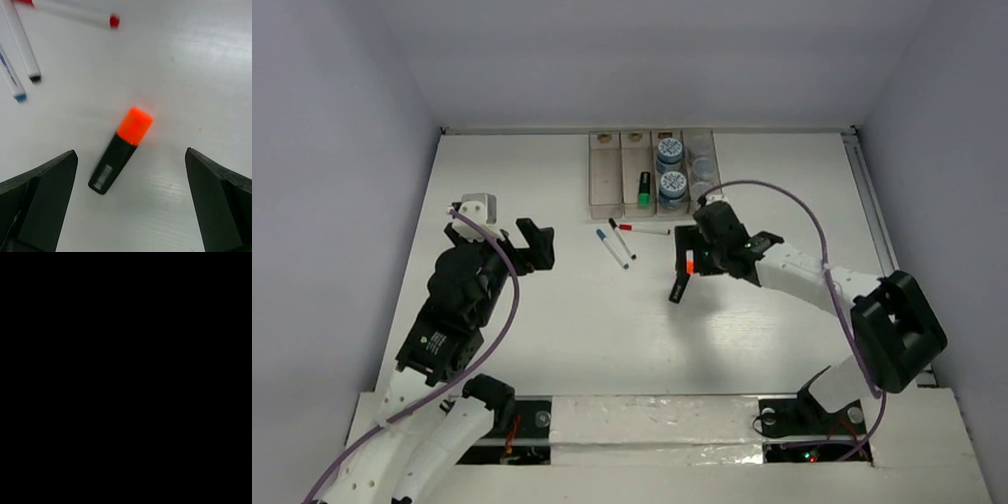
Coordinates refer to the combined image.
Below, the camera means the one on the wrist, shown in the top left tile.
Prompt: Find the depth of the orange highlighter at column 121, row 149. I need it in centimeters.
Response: 22.1 cm.

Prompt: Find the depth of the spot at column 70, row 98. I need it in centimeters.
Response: 23.6 cm.

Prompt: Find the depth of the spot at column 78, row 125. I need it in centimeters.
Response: 24.0 cm.

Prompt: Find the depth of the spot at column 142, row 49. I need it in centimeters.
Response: 21.1 cm.

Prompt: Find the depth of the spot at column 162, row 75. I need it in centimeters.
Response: 21.1 cm.

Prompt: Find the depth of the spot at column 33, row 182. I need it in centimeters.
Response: 9.2 cm.

